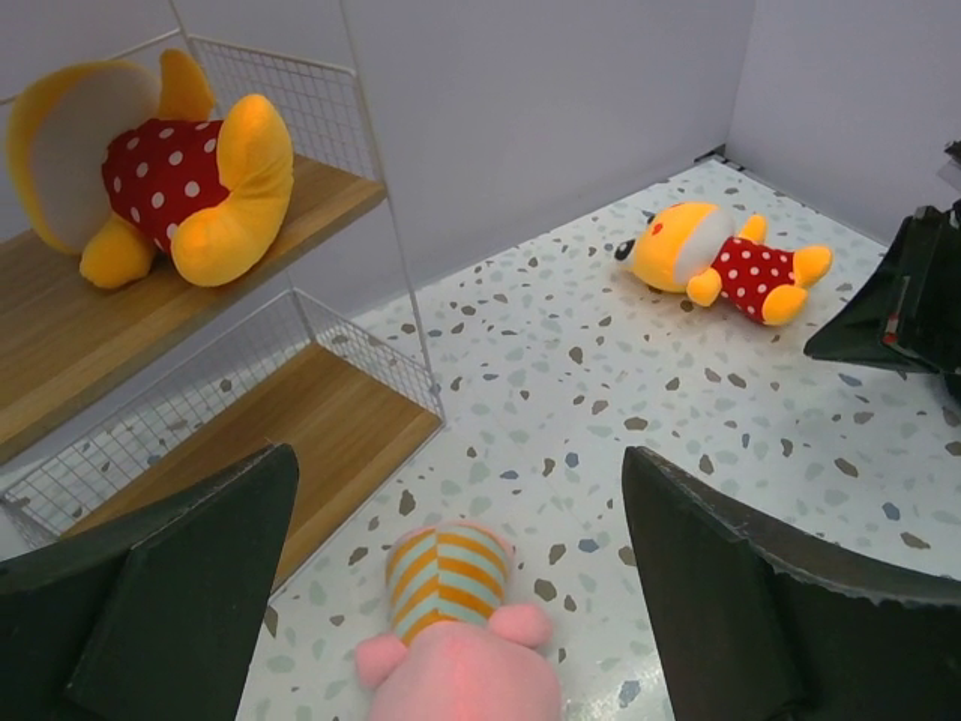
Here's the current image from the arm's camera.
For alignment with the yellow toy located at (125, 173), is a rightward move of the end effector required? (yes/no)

No

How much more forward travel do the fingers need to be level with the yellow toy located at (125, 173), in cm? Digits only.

20.1

